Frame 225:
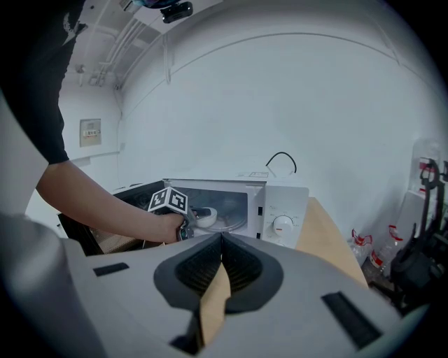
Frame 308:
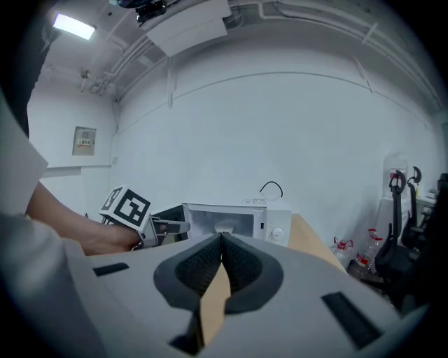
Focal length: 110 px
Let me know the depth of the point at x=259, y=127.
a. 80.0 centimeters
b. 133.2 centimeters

a

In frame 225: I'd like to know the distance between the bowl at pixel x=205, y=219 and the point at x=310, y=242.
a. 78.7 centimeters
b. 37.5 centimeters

b

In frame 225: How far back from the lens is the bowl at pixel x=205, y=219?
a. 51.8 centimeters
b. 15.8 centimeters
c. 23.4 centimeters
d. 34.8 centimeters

d

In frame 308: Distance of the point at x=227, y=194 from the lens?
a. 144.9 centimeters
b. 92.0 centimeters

b

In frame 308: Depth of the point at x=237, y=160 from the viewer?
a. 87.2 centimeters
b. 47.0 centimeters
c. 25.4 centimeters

a

